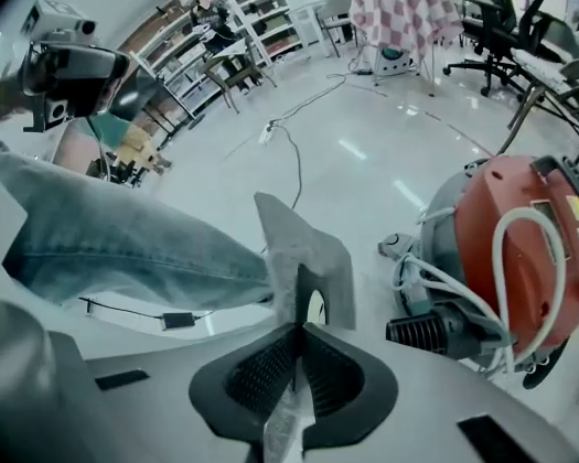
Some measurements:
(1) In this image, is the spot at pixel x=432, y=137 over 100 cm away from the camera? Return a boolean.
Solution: false
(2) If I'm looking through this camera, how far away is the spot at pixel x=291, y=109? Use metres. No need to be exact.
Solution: 1.15 m
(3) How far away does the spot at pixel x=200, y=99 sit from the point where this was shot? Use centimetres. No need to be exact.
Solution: 258 cm
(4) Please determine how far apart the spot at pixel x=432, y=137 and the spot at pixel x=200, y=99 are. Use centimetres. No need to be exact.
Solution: 376 cm
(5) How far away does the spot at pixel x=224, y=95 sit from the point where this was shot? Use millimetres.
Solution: 1946 mm
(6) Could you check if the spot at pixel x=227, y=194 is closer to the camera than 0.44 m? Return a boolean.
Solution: false
